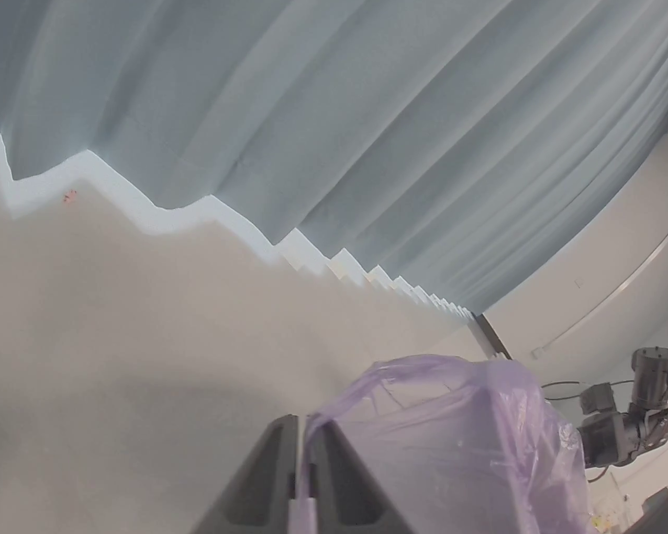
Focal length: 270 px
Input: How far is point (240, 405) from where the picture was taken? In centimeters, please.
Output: 26.8
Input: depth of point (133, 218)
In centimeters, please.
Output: 32.7
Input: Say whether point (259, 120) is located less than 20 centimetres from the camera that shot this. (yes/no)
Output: no
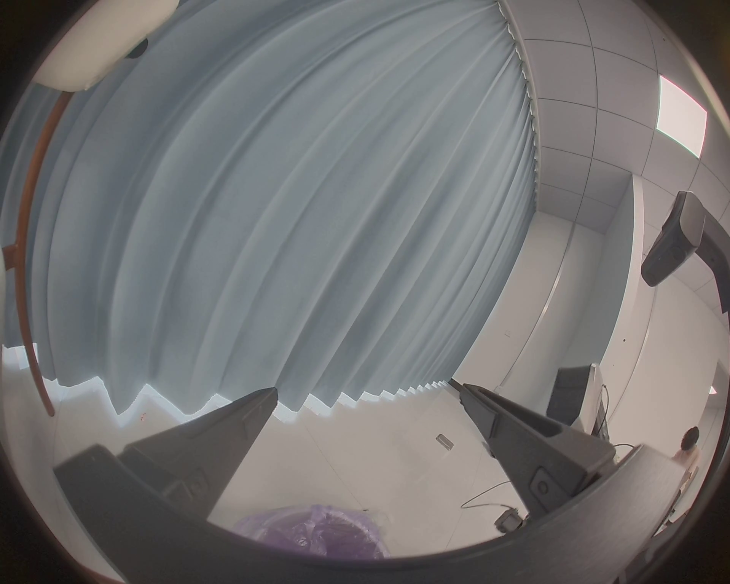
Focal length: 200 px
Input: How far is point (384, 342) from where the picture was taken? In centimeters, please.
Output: 94.8
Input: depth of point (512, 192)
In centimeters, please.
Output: 126.7
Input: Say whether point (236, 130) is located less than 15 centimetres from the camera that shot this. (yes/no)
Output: no
